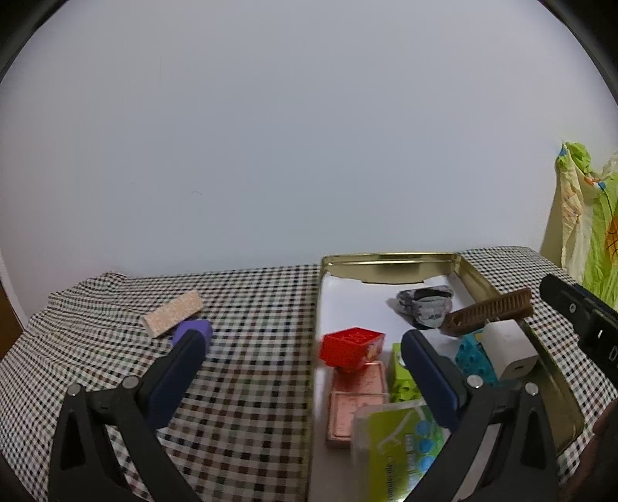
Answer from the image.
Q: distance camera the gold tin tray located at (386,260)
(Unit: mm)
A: The depth is 301 mm.
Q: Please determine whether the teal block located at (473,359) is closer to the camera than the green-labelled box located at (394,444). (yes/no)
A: No
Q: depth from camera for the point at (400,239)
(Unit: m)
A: That's 0.39 m.
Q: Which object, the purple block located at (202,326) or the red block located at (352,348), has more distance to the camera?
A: Looks like the purple block.
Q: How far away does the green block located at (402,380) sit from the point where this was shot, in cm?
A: It's roughly 14 cm from the lens.
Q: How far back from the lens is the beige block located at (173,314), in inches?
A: Somewhere near 9 in.
